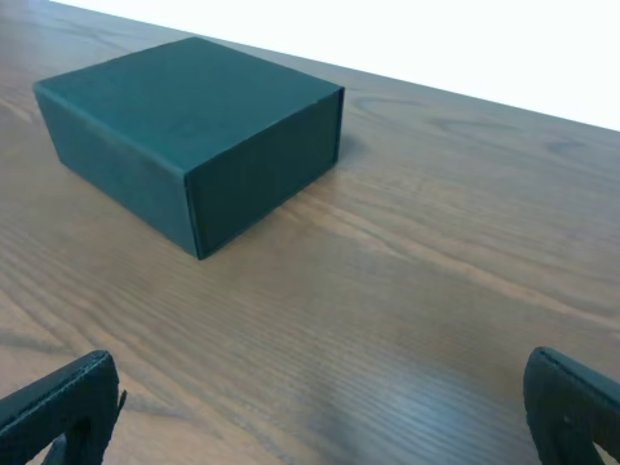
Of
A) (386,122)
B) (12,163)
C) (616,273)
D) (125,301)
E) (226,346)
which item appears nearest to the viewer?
(226,346)

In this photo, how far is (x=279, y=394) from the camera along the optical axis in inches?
9.62

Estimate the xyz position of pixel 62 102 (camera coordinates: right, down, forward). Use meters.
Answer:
(-0.197, -0.104, 0.333)

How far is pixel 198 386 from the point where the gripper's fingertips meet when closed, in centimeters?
17.4

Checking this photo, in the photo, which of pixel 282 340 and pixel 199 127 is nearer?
pixel 282 340

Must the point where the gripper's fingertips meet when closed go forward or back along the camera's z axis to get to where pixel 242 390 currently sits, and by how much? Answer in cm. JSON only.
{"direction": "forward", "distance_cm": 15.0}

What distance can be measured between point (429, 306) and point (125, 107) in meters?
0.275

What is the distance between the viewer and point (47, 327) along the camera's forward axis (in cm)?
27.2

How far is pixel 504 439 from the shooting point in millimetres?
229

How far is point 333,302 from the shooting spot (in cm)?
29.6

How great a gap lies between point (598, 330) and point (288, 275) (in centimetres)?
22.0

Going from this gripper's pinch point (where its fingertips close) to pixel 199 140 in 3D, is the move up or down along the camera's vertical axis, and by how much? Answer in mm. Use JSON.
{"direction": "up", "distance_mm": 99}

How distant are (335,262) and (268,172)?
9.0 centimetres

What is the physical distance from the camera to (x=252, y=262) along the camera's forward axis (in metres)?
0.322

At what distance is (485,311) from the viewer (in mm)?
294

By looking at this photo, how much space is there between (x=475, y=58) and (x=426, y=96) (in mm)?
77

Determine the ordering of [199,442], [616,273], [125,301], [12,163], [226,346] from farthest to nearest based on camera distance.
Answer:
[12,163] → [616,273] → [125,301] → [226,346] → [199,442]

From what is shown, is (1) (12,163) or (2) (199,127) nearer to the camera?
(2) (199,127)

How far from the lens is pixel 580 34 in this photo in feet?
1.569

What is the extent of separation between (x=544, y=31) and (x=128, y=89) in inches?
18.56

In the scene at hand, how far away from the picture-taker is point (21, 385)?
0.243 meters

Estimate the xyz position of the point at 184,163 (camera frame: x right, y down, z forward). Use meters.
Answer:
(-0.082, -0.045, 0.274)

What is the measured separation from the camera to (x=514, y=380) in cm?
25.6

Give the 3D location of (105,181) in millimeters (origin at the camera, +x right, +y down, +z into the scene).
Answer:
(-173, -43, 356)

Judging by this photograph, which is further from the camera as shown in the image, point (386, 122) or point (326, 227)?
point (386, 122)

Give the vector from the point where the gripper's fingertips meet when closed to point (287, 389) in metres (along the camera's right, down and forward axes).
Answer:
(-0.014, 0.058, 0.152)

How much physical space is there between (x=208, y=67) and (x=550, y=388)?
38.3cm
